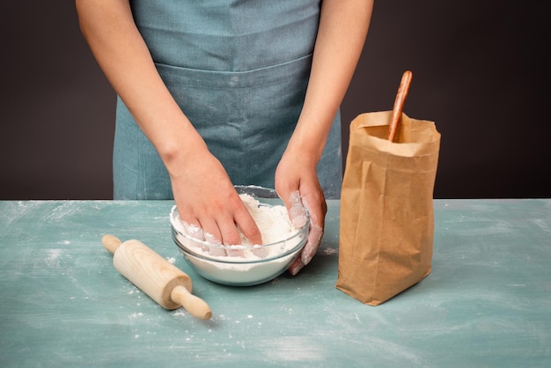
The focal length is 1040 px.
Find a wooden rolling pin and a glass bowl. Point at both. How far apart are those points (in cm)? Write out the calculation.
Wooden rolling pin: pixel (155, 276), depth ≈ 144.0 cm
Glass bowl: pixel (242, 254), depth ≈ 147.1 cm
Offset across the image ≈ 12.3 cm
Depth offset = 147.1 - 144.0 = 3.1 cm
Straight-line distance = √(offset across the image² + depth offset²) = √(12.3² + 3.1²) = 12.7 cm
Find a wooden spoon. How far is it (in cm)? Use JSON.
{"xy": [399, 104], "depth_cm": 145.6}
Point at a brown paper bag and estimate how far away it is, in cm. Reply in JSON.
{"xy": [387, 208], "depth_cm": 141.8}
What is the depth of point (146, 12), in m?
1.799
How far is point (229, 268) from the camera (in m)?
1.465
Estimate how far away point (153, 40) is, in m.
1.818
